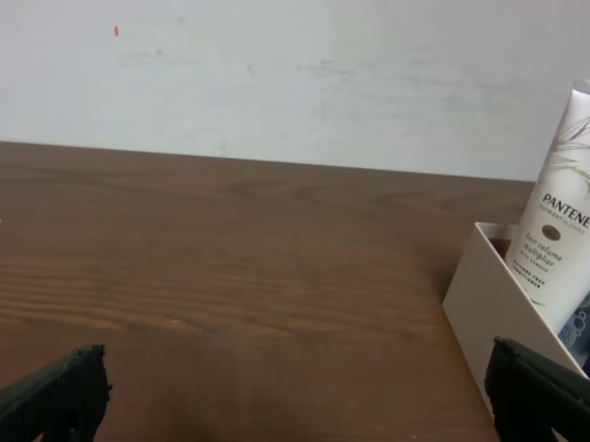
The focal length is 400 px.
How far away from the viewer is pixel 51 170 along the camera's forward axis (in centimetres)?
51.8

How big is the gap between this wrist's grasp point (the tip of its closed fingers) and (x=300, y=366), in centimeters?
21.5

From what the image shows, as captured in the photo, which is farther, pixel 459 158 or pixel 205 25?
pixel 459 158

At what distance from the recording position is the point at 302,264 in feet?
1.32

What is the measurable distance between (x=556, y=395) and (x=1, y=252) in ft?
1.44

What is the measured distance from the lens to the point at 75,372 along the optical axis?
0.278 ft

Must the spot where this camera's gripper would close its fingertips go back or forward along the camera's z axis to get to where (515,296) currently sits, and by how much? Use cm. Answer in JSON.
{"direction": "forward", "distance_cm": 16.1}

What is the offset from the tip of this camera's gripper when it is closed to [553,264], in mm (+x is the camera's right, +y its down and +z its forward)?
(161, -7, 150)

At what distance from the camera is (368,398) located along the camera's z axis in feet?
0.92

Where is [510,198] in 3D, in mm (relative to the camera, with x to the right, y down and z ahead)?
(319, -34, 591)

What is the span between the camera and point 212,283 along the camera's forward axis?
1.199 feet

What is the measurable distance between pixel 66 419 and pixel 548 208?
0.875ft

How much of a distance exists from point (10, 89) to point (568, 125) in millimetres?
647

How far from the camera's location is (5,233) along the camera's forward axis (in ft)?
1.29

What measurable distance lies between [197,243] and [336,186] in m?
0.23

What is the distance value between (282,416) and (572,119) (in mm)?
258

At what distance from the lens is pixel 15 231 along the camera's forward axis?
0.40 metres

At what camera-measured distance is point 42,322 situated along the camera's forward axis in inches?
11.97

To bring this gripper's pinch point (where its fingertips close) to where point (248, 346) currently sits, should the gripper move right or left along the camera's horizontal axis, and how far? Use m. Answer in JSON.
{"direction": "left", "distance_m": 0.033}

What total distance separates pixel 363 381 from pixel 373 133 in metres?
0.40

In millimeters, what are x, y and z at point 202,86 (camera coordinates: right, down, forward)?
(-129, -187, 552)

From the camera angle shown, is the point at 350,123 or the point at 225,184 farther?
the point at 350,123

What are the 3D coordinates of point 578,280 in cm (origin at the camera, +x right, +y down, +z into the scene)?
(17.1, 3.6, 24.0)

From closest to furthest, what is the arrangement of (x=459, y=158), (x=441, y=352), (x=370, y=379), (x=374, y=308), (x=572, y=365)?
(x=572, y=365)
(x=370, y=379)
(x=441, y=352)
(x=374, y=308)
(x=459, y=158)

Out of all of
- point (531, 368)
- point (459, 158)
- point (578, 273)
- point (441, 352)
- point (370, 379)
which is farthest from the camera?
point (459, 158)

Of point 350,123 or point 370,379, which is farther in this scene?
point 350,123

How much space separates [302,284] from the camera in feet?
1.24
